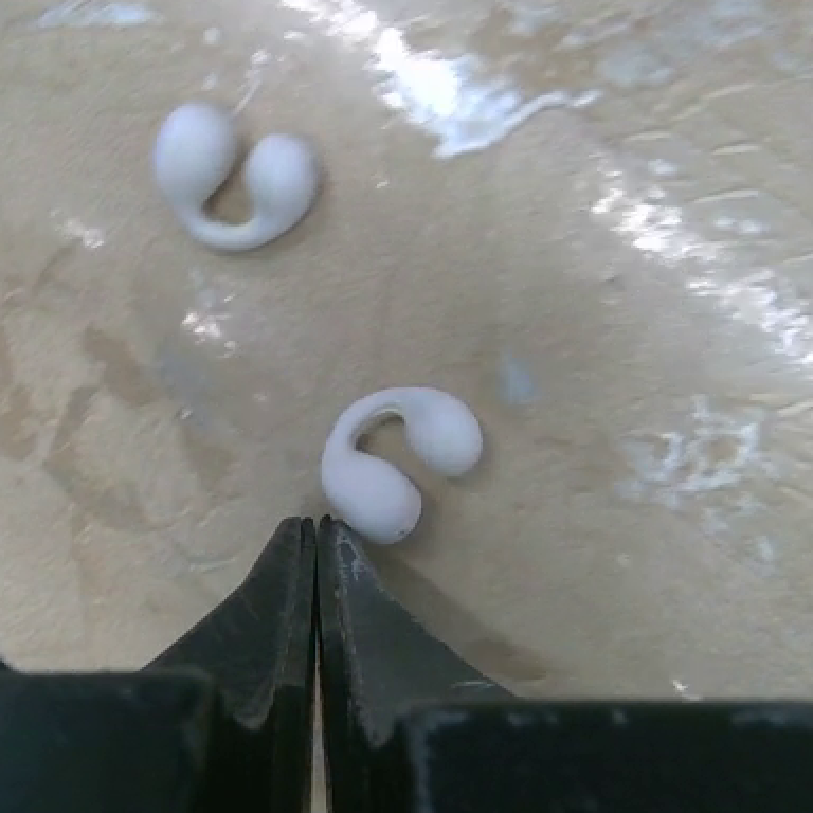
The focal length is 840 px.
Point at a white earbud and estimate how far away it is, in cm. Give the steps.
Position in the image: (197, 145)
Edges: (155, 154), (305, 211)
Size in the image = √((305 - 155)² + (211 - 154)²) = 160 px
True size ≈ 2.7 cm
Distance = focal length · true size / size in the image = 840 · 2.7 / 160 = 14.2 cm
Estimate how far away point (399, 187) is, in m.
0.142
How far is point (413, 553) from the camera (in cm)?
14.9
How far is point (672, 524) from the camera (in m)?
0.137
